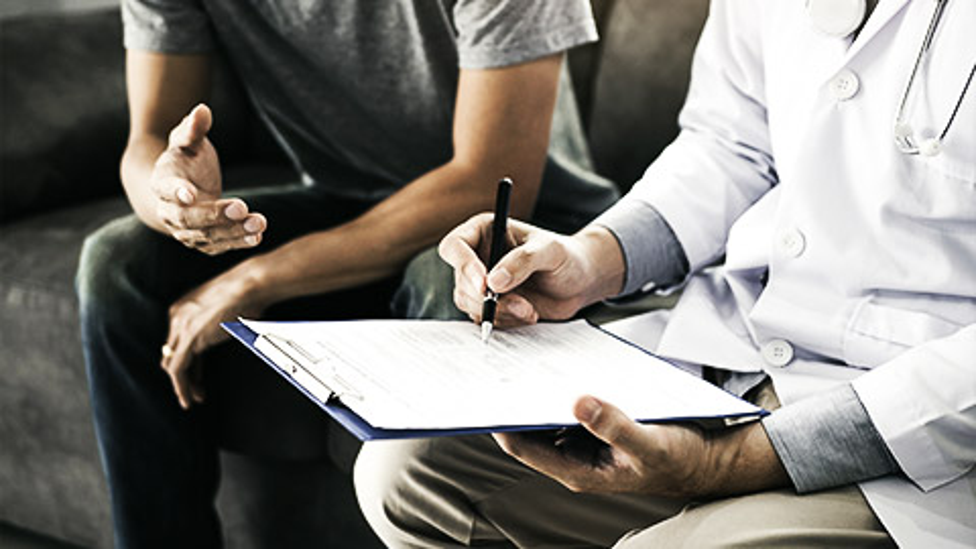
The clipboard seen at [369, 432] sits 1.14 m from the camera.
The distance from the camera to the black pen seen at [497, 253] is 1.34 m.
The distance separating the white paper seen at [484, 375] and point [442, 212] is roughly 0.44 m.
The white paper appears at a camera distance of 1.25 m.
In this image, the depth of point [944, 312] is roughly 1.31 m.
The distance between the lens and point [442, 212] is 1.67 m.
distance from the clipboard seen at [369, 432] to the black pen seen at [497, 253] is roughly 0.25 m
